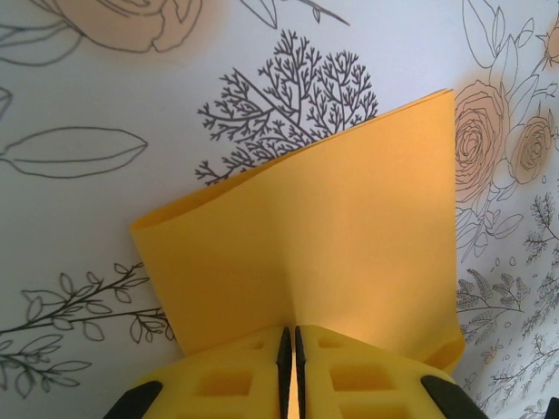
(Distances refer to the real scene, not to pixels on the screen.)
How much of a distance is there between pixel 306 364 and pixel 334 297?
0.03 m

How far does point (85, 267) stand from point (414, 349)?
0.11 m

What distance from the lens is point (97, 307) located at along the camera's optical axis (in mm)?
67

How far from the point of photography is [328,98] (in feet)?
0.27

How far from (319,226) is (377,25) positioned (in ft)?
0.16

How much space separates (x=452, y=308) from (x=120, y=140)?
129 millimetres

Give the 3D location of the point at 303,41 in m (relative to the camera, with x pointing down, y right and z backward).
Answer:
(-0.035, 0.005, -0.074)

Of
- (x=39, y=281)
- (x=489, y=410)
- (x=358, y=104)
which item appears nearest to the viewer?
(x=39, y=281)

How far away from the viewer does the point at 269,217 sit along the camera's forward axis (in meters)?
0.08

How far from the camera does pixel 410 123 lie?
9.6cm

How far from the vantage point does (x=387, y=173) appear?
96 millimetres

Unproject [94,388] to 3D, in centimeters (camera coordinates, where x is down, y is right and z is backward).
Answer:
(3.6, -3.7, -7.1)

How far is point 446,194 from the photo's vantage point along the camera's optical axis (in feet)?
0.37

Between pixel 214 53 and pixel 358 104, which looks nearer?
pixel 214 53

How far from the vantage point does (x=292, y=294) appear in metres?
0.09

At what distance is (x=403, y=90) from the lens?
0.09m

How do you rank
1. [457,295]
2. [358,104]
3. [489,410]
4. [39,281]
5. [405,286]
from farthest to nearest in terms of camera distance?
[489,410]
[457,295]
[405,286]
[358,104]
[39,281]

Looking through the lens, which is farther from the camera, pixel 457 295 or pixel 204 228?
pixel 457 295

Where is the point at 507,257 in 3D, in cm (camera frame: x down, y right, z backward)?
(2.0, 9.7, -14.8)

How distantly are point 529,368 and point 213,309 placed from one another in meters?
0.21

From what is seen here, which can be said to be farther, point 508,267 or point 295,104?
point 508,267

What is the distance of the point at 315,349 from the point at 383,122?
5.8cm

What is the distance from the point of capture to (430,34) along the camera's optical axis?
3.61 inches
